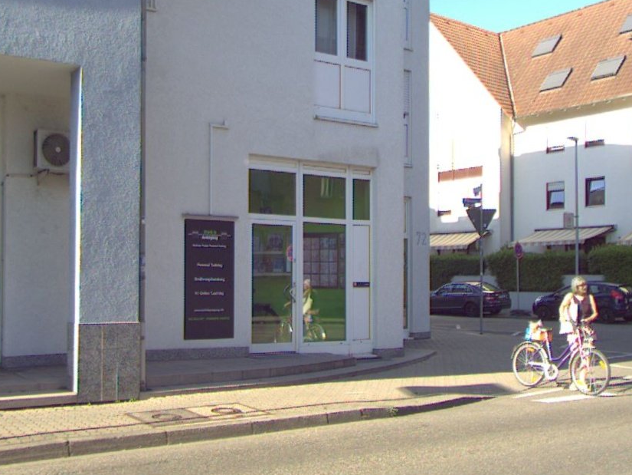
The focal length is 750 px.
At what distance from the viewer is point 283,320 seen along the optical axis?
14.4m

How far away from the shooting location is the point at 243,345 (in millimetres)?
12147

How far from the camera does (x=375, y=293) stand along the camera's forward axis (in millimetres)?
13883

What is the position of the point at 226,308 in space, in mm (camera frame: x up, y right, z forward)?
(-1089, -1458, 11930)

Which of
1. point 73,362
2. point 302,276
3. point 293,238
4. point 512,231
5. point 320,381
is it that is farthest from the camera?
point 512,231

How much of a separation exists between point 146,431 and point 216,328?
3072mm

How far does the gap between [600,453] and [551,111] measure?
108ft

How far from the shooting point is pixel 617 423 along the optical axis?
32.1 ft

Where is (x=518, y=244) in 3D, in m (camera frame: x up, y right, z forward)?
(-0.38, 10.15, 40.08)

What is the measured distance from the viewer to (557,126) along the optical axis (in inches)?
1521

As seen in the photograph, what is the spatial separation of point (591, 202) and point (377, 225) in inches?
1029

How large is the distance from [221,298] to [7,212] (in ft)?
11.7

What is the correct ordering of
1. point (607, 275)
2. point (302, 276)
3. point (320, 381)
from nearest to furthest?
1. point (320, 381)
2. point (302, 276)
3. point (607, 275)

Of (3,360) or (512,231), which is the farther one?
(512,231)

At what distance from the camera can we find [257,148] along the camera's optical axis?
12.5m

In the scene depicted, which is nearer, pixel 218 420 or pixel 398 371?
pixel 218 420

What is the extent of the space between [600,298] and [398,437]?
70.7 ft

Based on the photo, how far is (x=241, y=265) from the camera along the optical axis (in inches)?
479

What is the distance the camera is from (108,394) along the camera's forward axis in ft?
29.2

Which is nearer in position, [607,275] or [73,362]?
[73,362]

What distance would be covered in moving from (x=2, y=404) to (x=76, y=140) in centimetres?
350

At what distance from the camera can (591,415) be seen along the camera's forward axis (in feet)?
35.1

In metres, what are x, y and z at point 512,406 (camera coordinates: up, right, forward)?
(-2.39, 2.84, 11.42)
